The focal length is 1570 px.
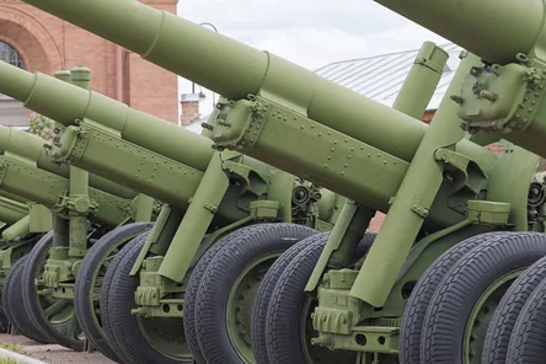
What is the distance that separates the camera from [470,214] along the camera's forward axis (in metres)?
8.62

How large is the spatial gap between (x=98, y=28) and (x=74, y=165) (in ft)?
11.7

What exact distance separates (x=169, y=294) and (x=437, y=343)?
12.5ft

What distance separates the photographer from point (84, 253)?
43.3ft

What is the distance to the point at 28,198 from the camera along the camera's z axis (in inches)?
541

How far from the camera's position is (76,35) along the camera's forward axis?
3779cm

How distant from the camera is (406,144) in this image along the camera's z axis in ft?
28.6

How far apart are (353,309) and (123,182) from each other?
12.3 ft

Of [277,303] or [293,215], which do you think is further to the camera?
[293,215]

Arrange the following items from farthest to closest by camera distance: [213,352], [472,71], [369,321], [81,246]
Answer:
[81,246] → [213,352] → [369,321] → [472,71]

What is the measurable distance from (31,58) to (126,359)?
27796 mm

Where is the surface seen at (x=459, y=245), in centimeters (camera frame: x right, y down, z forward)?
(93, 32, 788)

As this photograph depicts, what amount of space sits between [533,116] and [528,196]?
326cm

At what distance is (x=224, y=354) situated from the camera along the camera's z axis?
989cm

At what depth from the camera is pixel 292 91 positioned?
866 cm

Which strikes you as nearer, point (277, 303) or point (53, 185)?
point (277, 303)

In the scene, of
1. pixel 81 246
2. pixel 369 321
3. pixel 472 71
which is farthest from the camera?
pixel 81 246

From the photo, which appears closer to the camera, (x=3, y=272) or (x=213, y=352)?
(x=213, y=352)

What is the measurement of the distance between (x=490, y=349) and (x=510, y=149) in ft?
7.78

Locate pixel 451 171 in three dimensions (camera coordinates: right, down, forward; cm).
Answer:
(99, -6, 869)

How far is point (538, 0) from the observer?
5.83 meters

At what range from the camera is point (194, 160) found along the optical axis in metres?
11.5

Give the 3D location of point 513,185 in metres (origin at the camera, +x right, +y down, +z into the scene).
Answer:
(1.36, 0.02, 8.89)
